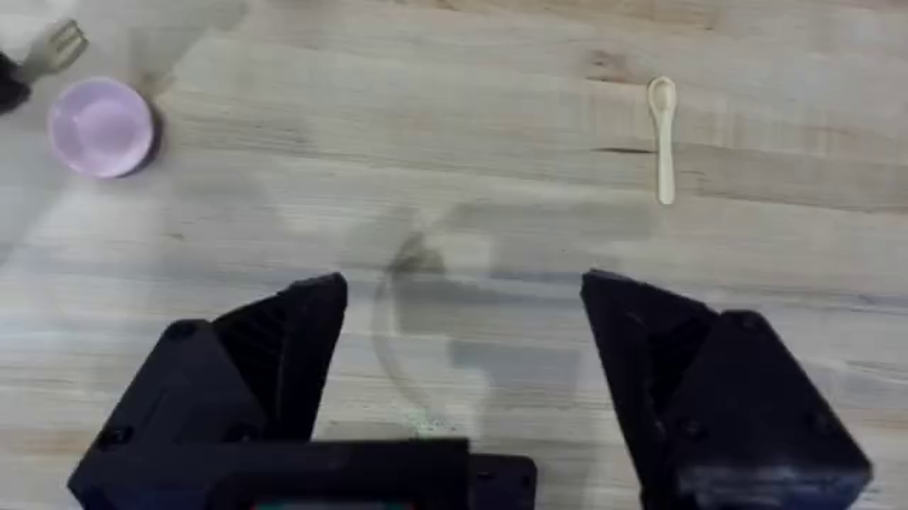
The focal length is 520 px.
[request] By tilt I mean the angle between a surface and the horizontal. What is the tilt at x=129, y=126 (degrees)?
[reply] ~8°
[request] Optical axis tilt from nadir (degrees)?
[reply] ~5°
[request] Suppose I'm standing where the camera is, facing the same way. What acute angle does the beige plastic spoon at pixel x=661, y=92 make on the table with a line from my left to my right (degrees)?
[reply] ~90°
